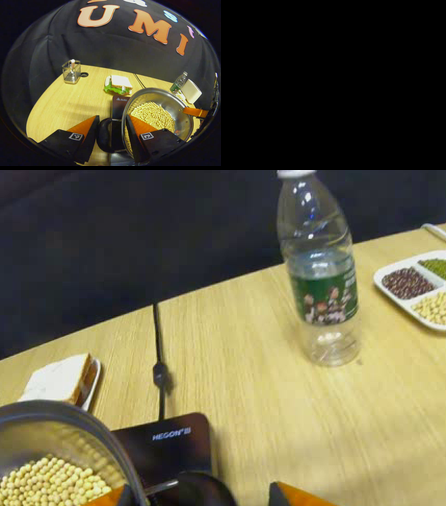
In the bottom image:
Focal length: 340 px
From where this photo was taken, how far away is the point at <73, 394>? Use millimeters.
334 millimetres
distance camera the cooktop seen at <169, 441>
Use millimeters.
241 millimetres
Of the two, the point at <140, 447> and the point at <87, 291>, which one is farther back?
the point at <87, 291>
Farther one, the point at <122, 354> or the point at <262, 244>?
the point at <262, 244>
